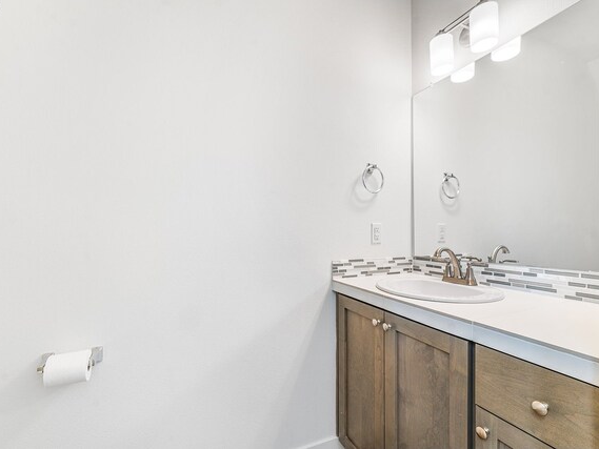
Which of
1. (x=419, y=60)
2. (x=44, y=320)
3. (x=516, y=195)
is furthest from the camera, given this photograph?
(x=419, y=60)

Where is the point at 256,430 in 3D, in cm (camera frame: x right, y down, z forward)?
(-20, 93, 131)

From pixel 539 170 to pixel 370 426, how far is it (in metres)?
1.26

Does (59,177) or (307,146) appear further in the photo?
(307,146)

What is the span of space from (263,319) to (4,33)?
4.67ft

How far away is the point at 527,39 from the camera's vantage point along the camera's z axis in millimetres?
1243

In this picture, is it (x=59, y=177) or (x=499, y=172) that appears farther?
(x=499, y=172)

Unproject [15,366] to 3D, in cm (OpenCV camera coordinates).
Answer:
(-97, 48, 95)

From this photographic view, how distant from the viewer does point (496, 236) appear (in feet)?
4.48

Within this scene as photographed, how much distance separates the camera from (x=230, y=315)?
4.15 ft

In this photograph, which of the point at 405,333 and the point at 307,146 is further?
the point at 307,146

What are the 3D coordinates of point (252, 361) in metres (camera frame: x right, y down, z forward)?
(-0.22, 0.61, 1.30)

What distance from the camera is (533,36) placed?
4.02 feet

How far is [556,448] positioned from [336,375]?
0.95m

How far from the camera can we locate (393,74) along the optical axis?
1.70 m

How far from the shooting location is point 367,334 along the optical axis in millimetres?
1272

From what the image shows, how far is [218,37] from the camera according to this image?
1.26 metres

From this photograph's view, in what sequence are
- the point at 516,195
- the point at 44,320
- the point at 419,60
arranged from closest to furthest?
the point at 44,320, the point at 516,195, the point at 419,60

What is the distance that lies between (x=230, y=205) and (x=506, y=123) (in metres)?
1.27

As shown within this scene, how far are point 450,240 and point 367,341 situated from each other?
72 cm

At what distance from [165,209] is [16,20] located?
0.80 metres

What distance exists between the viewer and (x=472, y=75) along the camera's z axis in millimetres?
1457

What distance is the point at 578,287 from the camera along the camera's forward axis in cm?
110
